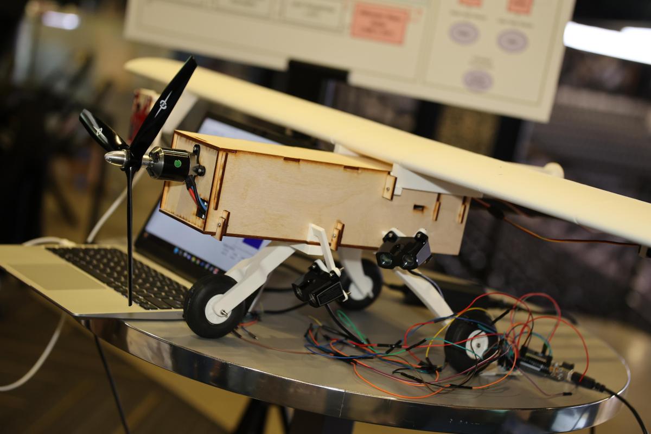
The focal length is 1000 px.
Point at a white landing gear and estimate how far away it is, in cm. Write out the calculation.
Location: (254, 271)
Edge pixels: (183, 304), (371, 261)
Span in pixels = √((371 − 183)² + (304 − 261)²) = 193 px
Physical span ≈ 18.2 cm
Depth = focal length × physical span / span in pixels = 1000 × 18.2 / 193 = 94.3 cm
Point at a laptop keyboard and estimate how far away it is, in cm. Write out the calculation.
Location: (116, 276)
Edge pixels: (50, 247), (182, 300)
Span in pixels = √((182 − 50)² + (300 − 247)²) = 142 px
Physical span ≈ 15.0 cm
Depth = focal length × physical span / span in pixels = 1000 × 15.0 / 142 = 105.6 cm
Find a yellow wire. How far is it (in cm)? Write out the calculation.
Location: (448, 324)
Edge pixels: (425, 351), (480, 307)
Span in pixels = √((480 − 425)² + (351 − 307)²) = 70 px
Physical span ≈ 6.9 cm
Depth = focal length × physical span / span in pixels = 1000 × 6.9 / 70 = 98.6 cm
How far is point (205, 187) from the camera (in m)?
0.892
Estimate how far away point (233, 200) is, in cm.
89.1
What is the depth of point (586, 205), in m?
0.864
